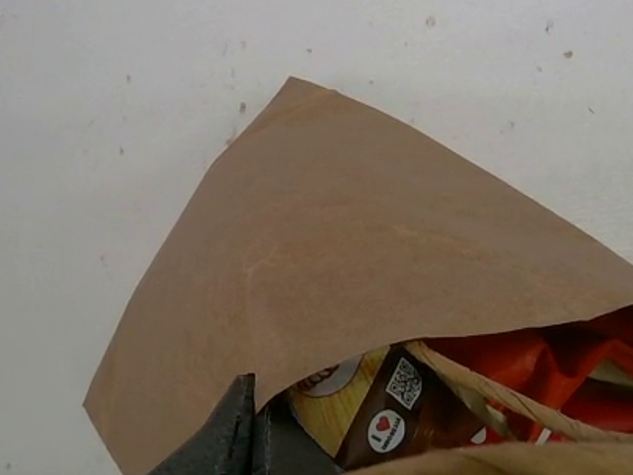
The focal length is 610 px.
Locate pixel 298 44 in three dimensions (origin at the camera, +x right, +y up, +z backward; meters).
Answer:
(-0.015, 0.156, -0.508)

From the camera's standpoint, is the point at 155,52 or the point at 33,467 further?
the point at 155,52

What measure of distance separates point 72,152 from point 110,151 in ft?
0.11

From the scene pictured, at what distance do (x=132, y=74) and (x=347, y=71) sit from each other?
0.18 metres

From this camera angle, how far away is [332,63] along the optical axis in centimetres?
50.2

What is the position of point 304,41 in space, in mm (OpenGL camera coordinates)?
(-10, 159, -508)

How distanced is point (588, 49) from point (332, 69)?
0.20 meters

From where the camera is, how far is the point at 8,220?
509 mm

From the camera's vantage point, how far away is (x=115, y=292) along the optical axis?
0.49 metres

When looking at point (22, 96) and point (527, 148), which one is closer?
point (527, 148)

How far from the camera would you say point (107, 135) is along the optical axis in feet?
1.68

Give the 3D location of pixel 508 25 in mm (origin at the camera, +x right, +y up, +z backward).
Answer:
(150, 165, -493)

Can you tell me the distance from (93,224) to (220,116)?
137 mm

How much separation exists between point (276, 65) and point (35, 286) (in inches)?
10.62

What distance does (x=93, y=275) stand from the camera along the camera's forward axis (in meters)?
0.49

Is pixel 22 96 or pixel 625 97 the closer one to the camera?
pixel 625 97

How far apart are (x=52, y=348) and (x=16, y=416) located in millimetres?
62

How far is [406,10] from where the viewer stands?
1.653 feet

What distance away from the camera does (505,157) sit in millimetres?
475

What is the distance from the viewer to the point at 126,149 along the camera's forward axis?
508 mm

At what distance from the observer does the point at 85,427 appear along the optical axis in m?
0.47
